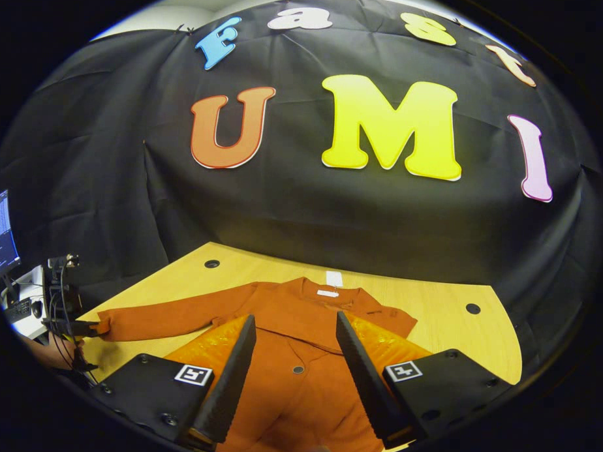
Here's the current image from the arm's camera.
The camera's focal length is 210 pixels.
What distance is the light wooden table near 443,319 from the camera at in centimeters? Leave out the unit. 39.5
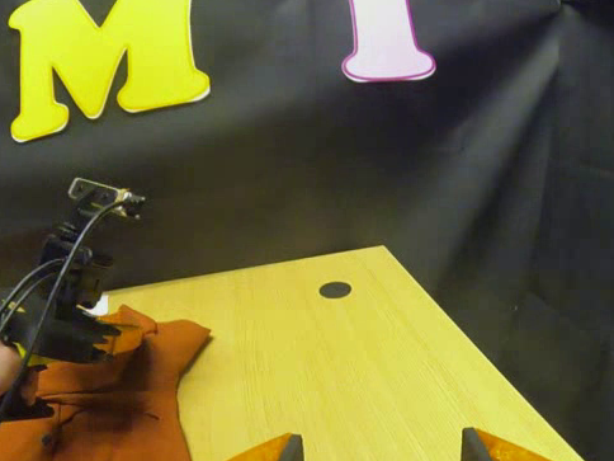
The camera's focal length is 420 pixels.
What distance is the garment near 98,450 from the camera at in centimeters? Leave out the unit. 35.2
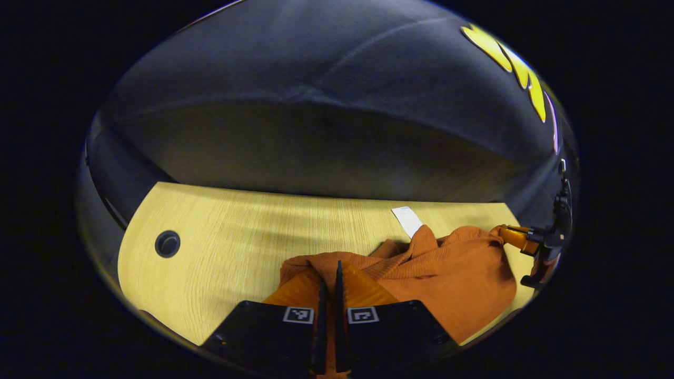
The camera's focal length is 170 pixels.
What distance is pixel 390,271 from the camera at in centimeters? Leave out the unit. 16.9
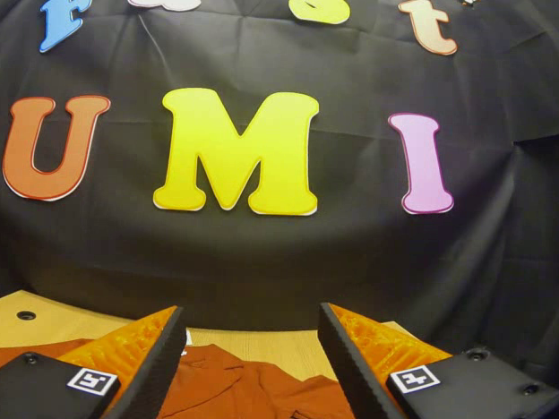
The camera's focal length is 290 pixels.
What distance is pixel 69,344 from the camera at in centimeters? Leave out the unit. 43.4
